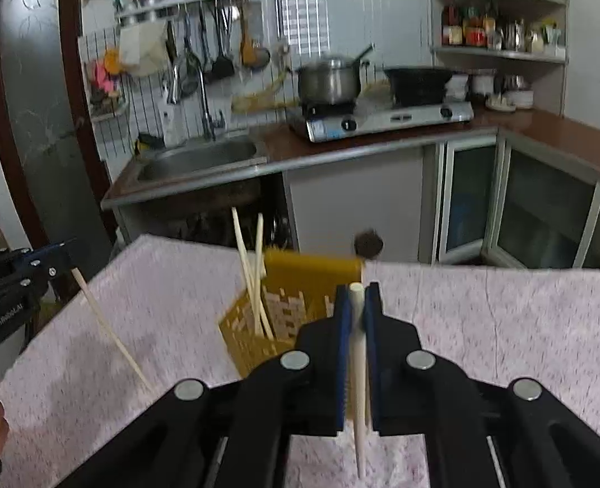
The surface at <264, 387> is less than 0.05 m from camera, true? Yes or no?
no

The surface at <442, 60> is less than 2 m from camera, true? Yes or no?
yes

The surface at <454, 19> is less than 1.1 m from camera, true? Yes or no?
no

